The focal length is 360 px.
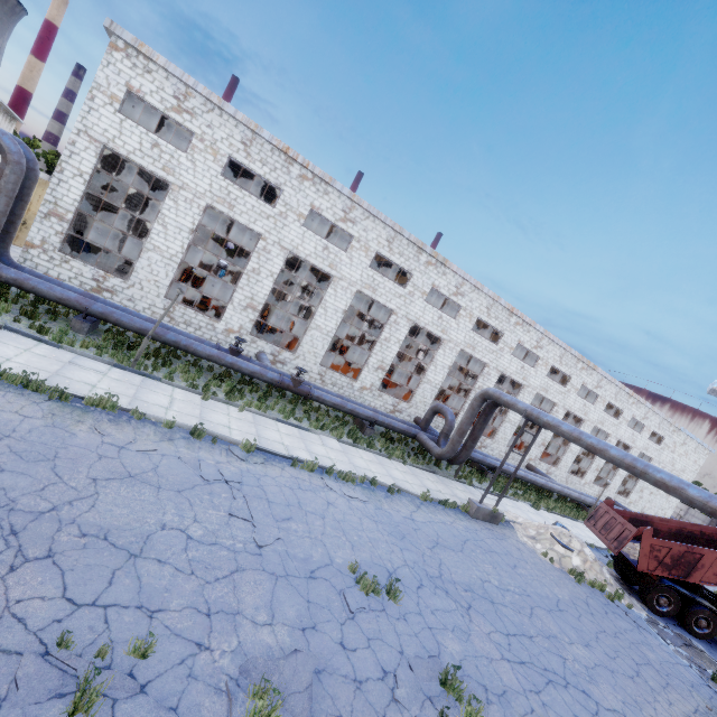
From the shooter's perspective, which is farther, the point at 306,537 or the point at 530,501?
the point at 530,501

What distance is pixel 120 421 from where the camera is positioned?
927 cm

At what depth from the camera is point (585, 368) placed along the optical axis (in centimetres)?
3069

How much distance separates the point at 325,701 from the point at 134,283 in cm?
1812

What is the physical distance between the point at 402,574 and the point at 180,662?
568 centimetres

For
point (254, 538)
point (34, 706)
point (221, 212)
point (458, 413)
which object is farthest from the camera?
point (458, 413)

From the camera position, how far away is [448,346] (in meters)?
25.0

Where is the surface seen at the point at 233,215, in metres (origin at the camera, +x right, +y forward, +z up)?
(-6.29, 18.06, 7.20)

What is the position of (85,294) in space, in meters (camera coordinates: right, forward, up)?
(-10.66, 14.01, 2.52)

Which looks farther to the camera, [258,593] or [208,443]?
[208,443]

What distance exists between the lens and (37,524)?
5.56 meters

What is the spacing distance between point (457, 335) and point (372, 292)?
7227 millimetres

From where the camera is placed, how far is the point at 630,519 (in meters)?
17.6

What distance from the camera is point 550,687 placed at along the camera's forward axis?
7754 mm

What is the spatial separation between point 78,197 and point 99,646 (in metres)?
18.0

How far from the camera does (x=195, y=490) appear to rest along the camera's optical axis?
816 cm

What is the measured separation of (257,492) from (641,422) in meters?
41.1

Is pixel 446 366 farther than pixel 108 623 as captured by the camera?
Yes

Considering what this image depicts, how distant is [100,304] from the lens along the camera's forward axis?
13.5 metres

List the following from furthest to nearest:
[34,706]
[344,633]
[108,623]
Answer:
[344,633] > [108,623] > [34,706]

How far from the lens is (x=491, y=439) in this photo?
29125 mm

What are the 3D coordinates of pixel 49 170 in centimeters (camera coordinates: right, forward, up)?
(-5045, 5859, 3067)

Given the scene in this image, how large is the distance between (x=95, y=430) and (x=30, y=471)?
2.03m
